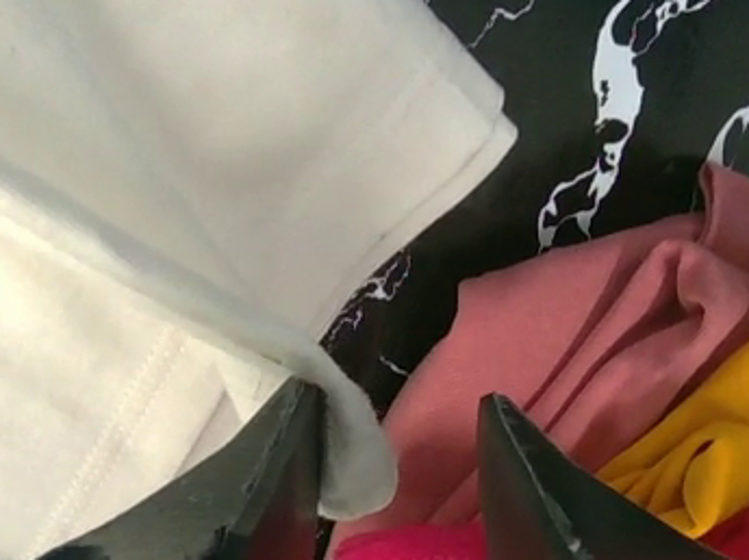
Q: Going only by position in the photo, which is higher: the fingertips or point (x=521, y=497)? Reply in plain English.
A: The fingertips are higher in the photo.
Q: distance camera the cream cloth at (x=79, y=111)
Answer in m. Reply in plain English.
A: Somewhere near 0.164 m.
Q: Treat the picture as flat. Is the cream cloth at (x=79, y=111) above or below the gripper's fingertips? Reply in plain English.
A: The cream cloth at (x=79, y=111) appears above the gripper's fingertips in the picture.
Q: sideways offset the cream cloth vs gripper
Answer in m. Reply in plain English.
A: Maybe 0.062 m to the left.
